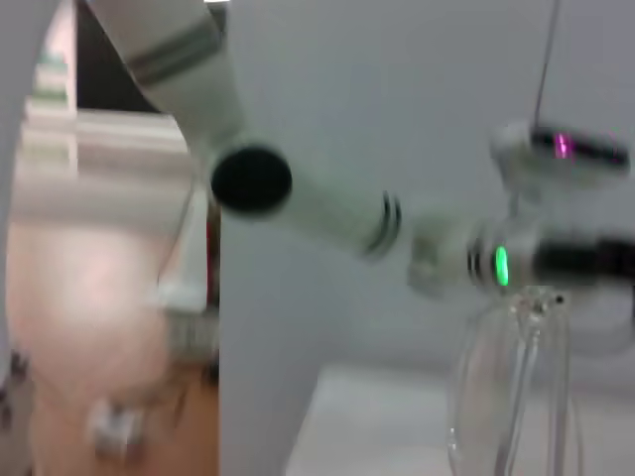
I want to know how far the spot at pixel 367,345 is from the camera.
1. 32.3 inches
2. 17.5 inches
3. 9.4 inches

1

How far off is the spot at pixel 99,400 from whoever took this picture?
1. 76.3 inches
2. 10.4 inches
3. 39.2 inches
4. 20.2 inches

1

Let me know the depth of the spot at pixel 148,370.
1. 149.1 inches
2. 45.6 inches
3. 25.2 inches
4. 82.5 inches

4

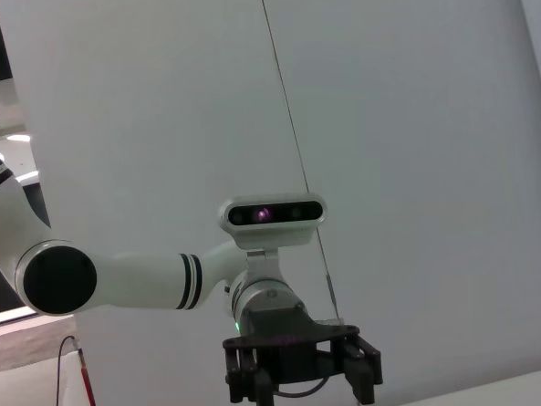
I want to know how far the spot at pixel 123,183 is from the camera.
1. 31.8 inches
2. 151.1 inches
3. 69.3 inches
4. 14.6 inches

1

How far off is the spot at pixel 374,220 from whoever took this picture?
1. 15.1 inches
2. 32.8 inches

2

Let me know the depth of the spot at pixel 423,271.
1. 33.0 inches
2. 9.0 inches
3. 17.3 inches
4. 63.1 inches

1

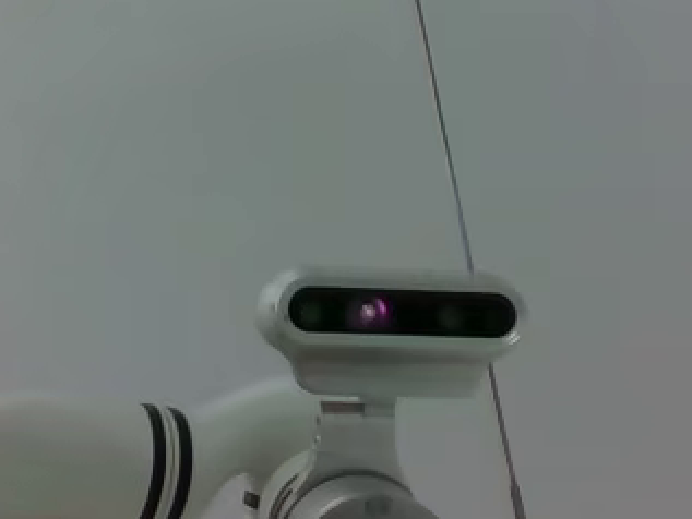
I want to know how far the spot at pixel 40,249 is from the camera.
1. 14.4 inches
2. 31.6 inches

2

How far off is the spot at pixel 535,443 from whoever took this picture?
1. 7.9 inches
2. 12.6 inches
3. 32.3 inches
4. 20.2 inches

3

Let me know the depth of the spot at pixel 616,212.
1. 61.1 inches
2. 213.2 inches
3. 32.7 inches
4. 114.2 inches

3

